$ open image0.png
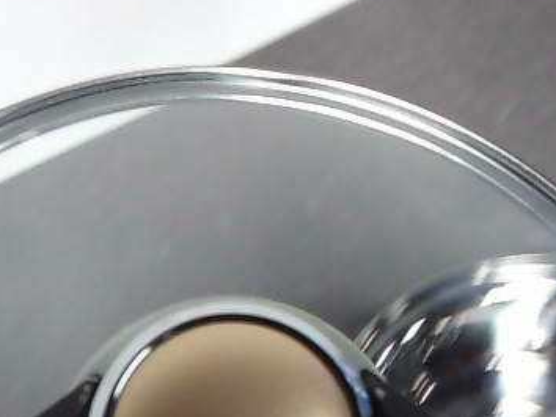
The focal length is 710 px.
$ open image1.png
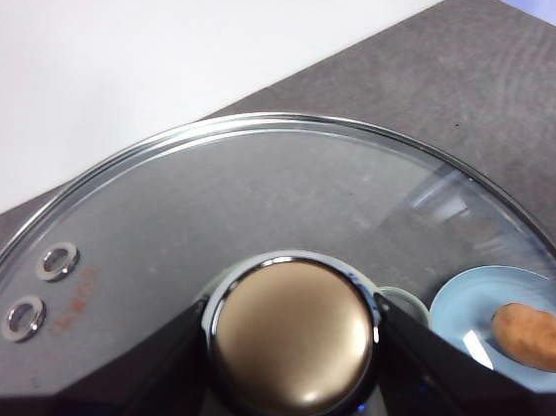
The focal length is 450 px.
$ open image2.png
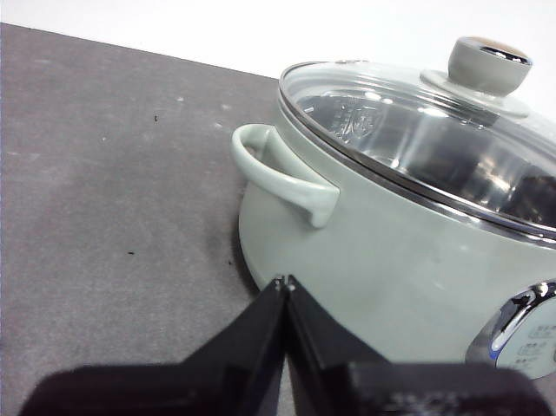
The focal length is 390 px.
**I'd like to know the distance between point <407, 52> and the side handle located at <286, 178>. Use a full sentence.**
The straight-line distance between point <407, 52> and the side handle located at <286, 178> is 71.6 cm.

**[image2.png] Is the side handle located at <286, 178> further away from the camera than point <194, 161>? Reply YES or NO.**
NO

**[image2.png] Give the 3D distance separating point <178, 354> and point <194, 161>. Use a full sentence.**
The segment joining point <178, 354> and point <194, 161> has a length of 24.1 cm.

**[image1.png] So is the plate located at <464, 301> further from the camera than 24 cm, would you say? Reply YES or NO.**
YES

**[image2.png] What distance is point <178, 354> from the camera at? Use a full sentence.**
The depth of point <178, 354> is 24.7 cm.

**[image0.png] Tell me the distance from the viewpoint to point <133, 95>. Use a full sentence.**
From the look of it, point <133, 95> is 18.5 cm from the camera.

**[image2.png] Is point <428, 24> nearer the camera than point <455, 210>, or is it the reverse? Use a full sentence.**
In the depth comparison of point <428, 24> and point <455, 210>, the closer one is point <455, 210>.

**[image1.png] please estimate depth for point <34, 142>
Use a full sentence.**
Measured from the camera, point <34, 142> is 66.1 cm away.

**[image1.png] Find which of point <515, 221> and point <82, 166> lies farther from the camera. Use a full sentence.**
Comparing how far point <515, 221> and point <82, 166> are from the camera, the farther is point <82, 166>.

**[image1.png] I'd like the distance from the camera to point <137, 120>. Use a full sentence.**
Relative to the camera, point <137, 120> sits at a depth of 73.6 cm.

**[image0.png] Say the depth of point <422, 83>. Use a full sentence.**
From the look of it, point <422, 83> is 69.9 cm from the camera.

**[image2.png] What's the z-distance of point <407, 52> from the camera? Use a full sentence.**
Along the camera's viewing axis, point <407, 52> is 80.2 cm out.

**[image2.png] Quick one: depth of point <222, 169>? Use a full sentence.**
The camera depth at point <222, 169> is 43.5 cm.

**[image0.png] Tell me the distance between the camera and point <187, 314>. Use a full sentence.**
From the lens, point <187, 314> is about 11.2 cm away.

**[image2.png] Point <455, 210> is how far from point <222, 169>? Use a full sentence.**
Going straight from point <222, 169> to point <455, 210> covers 29.8 cm.

